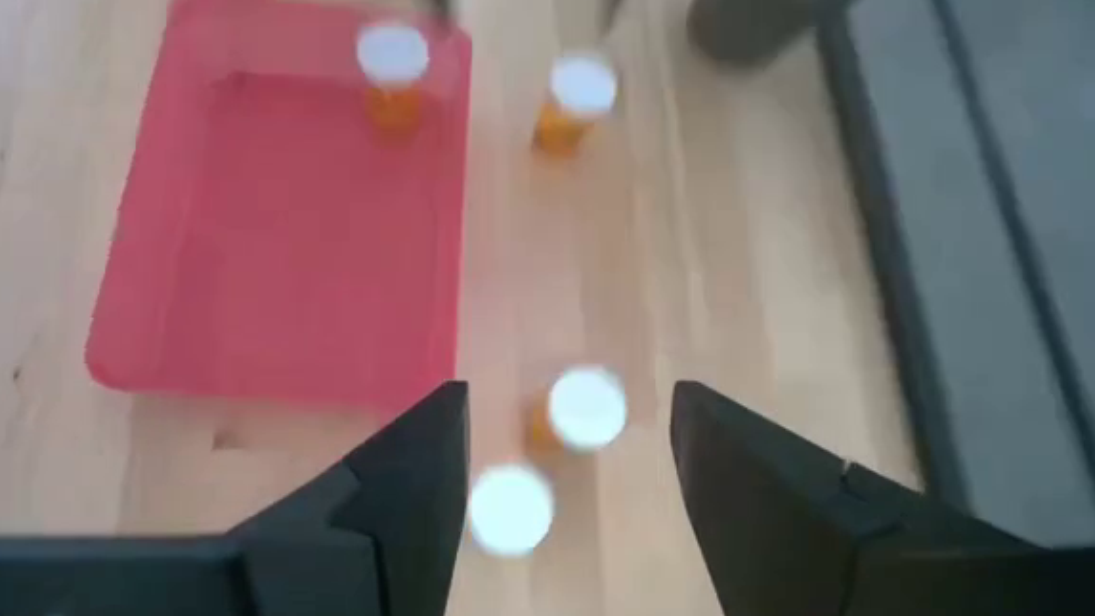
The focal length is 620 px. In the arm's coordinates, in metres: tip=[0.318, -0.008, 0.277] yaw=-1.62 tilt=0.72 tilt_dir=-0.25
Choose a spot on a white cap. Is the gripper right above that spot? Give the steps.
White cap: at (392, 58)
Where the gripper would land: (433, 497)
Error right in the image: about -0.042 m
Error up in the image: about 0.257 m
Image right, in the arm's axes = (cos(yaw), sin(yaw)) = (cos(-1.62), sin(-1.62)) = (-0.049, -0.999)
Image up, in the arm's axes = (-sin(yaw), cos(yaw)) = (0.999, -0.049)
Move = error right * image right + error up * image up = -0.042 * (-0.049, -0.999) + 0.257 * (0.999, -0.049) = (0.259, 0.029) m
Target = tip + move = (0.318, -0.008) + (0.259, 0.029) = (0.577, 0.021) m
Length of the move = sqrt(0.259^2 + 0.029^2) = 0.261 m
Lined up (within 0.02 m)? 0.261 >= 0.02, so no
